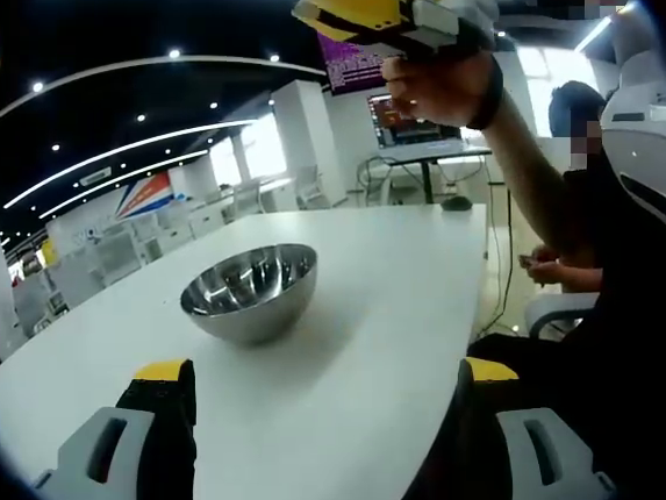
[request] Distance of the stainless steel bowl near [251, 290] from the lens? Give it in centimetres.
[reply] about 36.4 cm
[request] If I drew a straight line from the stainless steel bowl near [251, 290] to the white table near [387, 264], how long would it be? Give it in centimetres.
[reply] about 24.7 cm
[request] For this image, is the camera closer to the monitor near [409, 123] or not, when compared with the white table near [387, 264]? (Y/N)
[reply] N
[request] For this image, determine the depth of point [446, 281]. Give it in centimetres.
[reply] about 35.4 cm
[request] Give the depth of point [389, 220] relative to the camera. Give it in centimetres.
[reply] about 69.8 cm
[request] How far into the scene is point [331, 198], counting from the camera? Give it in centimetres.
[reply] about 449.5 cm
